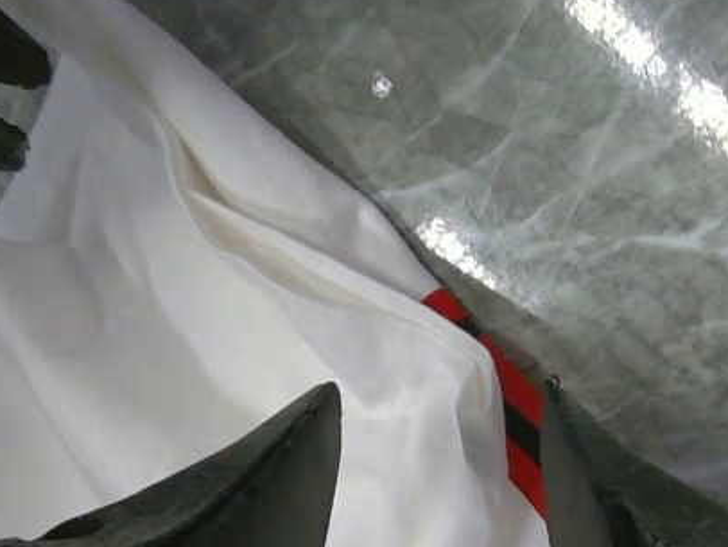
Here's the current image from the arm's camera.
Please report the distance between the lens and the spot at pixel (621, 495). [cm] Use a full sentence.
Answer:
The depth of the spot at pixel (621, 495) is 8.3 centimeters.
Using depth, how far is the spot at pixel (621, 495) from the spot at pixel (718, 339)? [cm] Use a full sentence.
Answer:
Taking depth into account, the spot at pixel (621, 495) and the spot at pixel (718, 339) are 8.4 centimeters apart.
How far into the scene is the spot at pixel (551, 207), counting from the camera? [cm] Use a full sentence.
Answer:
The spot at pixel (551, 207) has a depth from the camera of 17.3 centimeters.
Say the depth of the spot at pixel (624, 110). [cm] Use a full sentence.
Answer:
The camera is separated from the spot at pixel (624, 110) by 16.2 centimeters.
